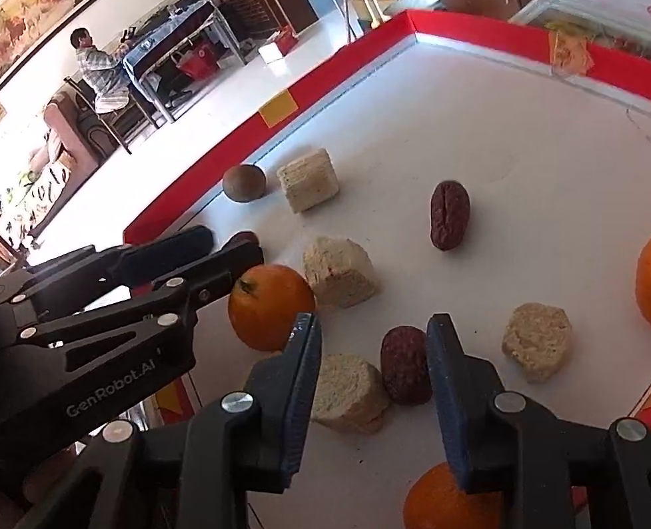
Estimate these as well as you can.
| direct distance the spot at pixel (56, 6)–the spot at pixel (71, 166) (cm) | 197.9 |
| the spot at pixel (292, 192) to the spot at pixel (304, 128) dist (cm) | 8.9 |
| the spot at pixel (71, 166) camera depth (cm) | 353.6 |
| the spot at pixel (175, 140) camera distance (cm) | 286.3 |
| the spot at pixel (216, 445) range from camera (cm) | 7.1 |
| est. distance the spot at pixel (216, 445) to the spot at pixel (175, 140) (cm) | 315.6 |
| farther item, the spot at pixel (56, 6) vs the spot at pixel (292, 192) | spot at pixel (56, 6) |
